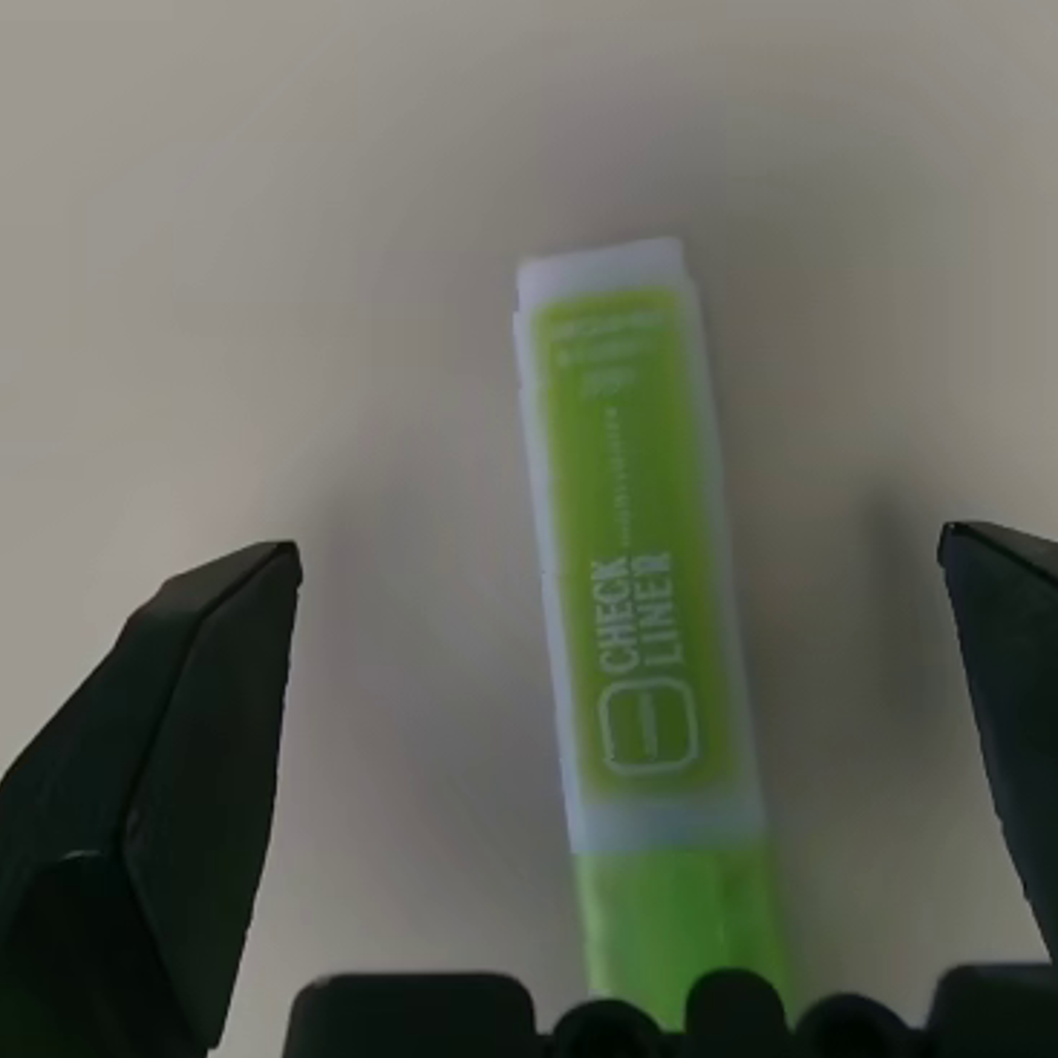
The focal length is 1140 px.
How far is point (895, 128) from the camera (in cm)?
15.5
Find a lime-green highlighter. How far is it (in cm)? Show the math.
Position in the image: (644, 673)
Endpoints: (549, 648), (737, 623)
Size in pixels = sqrt((737 - 549)^2 + (648 - 623)^2) = 190 px
Physical size: about 2.4 cm
Distance from the camera = focal length * physical size / size in pixels = 1140 * 2.4 / 190 = 14.4 cm
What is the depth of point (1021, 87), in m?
0.15
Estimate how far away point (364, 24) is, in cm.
17.1
